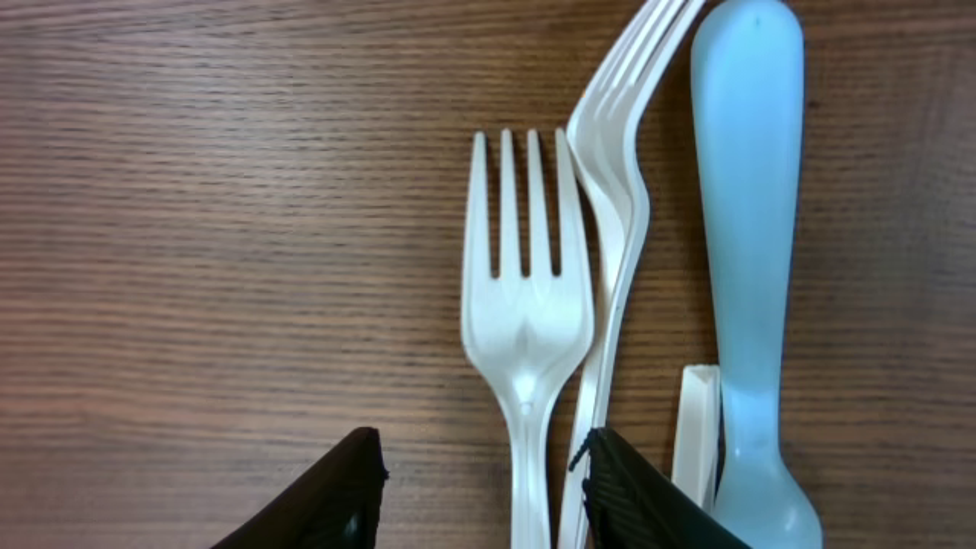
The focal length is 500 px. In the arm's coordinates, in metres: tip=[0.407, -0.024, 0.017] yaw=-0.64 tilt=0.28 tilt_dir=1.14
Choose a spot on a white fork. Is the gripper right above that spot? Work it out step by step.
White fork: pixel (526, 313)
Where the gripper would land: (490, 403)
Error right in the picture: about 0.008 m
Error up in the picture: about 0.023 m
Picture right, in the arm's axes = (cos(yaw), sin(yaw)) = (cos(-0.64), sin(-0.64)) = (0.802, -0.597)
Picture up, in the arm's axes = (-sin(yaw), cos(yaw)) = (0.597, 0.802)
Move = error right * picture right + error up * picture up = 0.008 * (0.802, -0.597) + 0.023 * (0.597, 0.802) = (0.020, 0.014) m
New position = tip + move = (0.407, -0.024) + (0.020, 0.014) = (0.427, -0.010) m
Length of the move = sqrt(0.020^2 + 0.014^2) = 0.024 m
Lined up (within 0.02 m)? 0.024 >= 0.02, so no
